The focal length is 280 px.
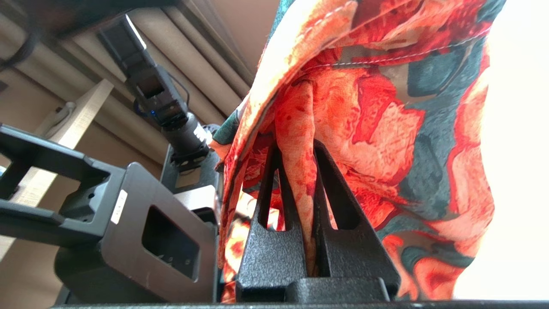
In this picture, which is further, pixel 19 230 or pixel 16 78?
pixel 16 78

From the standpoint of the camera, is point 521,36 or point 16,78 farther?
point 16,78

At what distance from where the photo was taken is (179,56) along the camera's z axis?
49.57 inches

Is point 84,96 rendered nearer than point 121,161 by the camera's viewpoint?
Yes

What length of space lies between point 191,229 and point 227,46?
1.11 meters

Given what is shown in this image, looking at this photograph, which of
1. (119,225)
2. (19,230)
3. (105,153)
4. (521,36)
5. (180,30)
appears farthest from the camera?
(105,153)

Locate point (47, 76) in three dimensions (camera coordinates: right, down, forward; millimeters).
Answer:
(-1124, -396, 1357)

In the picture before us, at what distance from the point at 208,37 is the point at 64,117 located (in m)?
0.75

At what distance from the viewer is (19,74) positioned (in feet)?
4.28

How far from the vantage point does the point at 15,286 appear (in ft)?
3.60

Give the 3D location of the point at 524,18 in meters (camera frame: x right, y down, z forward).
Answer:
(0.387, -0.214, 0.424)

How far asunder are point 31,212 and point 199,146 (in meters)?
0.44

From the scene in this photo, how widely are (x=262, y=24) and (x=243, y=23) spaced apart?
0.09 metres

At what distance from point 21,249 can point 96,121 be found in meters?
0.71

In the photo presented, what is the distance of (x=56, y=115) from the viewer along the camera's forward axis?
132.5 centimetres

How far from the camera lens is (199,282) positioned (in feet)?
1.44

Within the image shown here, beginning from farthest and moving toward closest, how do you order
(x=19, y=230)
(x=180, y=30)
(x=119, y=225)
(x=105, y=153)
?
1. (x=105, y=153)
2. (x=180, y=30)
3. (x=119, y=225)
4. (x=19, y=230)

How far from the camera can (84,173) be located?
32.5 centimetres

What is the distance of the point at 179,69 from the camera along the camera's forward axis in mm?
1307

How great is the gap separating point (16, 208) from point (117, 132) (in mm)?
1558

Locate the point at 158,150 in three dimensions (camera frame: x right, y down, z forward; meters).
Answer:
(-0.749, -0.039, 1.768)

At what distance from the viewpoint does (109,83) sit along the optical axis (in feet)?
4.50

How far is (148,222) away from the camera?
0.40 meters
